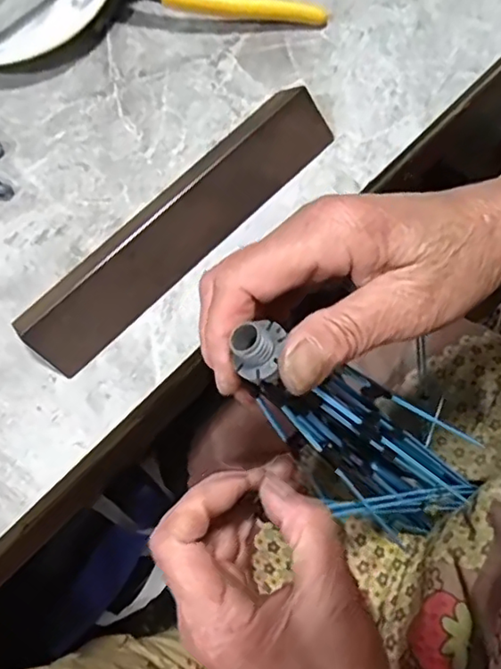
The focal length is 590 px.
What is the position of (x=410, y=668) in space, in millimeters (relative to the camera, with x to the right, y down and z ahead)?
(103, 214, 352)

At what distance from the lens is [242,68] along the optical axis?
40.0 centimetres

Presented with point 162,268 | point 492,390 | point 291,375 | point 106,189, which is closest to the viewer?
point 291,375

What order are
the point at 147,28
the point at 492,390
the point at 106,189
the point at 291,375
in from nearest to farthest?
the point at 291,375 < the point at 106,189 < the point at 147,28 < the point at 492,390

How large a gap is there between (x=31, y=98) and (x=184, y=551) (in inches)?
12.73

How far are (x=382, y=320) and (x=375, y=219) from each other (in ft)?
0.120

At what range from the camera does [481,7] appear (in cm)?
39.9

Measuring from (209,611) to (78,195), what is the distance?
0.882 ft

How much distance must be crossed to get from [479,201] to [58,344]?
0.231 m

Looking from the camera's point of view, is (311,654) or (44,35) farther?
(44,35)

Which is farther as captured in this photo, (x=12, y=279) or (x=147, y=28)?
(x=147, y=28)

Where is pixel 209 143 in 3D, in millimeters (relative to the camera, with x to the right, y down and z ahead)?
(-25, -119, 387)

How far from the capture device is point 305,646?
8.67 inches

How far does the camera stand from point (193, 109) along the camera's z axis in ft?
1.295

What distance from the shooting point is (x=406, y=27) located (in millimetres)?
399

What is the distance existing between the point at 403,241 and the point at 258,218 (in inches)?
6.35

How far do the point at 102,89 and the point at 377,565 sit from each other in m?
0.386

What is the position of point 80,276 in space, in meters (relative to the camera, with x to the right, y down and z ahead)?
(-0.094, -0.031, 0.340)

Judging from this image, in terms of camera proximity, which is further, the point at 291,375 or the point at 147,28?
the point at 147,28

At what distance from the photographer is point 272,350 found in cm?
22.0

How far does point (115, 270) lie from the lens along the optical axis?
0.341 m

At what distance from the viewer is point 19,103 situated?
16.17 inches

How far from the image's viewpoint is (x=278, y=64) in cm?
40.0
